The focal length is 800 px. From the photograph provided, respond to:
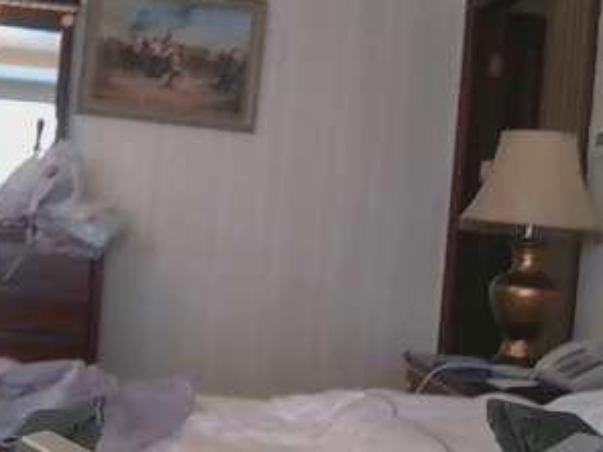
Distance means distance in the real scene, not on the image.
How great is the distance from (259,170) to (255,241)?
31.4 cm

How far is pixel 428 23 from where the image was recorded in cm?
364.1

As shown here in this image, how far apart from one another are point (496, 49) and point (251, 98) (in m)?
1.09

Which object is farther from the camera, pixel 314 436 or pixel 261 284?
pixel 261 284

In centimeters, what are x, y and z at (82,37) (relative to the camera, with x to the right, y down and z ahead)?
(-93.2, -80.0, 335.2)

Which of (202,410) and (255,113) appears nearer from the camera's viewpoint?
(202,410)

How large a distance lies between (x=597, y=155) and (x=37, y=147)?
2.17 meters

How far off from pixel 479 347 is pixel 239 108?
146.1cm

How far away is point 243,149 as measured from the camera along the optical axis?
3.50 meters

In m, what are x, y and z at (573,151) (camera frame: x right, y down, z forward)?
(0.774, -0.213, 2.336)

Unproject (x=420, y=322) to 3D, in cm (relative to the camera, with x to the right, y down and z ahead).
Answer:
(53.1, 43.7, 364.8)

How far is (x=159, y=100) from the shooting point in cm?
342.3

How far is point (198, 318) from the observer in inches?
136.99

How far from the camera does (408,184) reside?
363.7 cm

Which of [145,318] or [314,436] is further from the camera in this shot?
[145,318]

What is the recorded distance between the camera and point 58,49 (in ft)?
10.85

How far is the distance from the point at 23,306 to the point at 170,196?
82.5 centimetres

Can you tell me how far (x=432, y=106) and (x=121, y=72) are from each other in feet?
4.56

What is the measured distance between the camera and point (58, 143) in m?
3.13

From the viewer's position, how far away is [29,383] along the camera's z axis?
121.3cm

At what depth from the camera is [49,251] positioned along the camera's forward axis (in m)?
2.90
